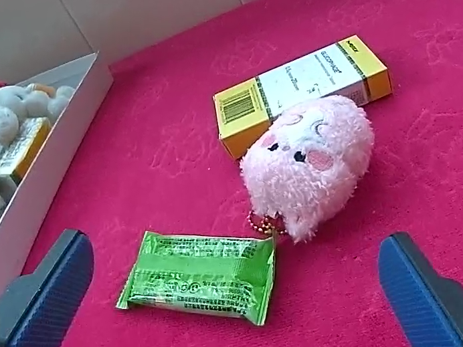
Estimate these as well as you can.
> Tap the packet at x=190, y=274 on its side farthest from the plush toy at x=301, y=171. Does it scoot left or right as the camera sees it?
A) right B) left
A)
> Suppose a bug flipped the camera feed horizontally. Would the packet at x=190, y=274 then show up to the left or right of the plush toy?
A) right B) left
A)
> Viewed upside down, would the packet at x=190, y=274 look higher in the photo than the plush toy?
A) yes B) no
A)
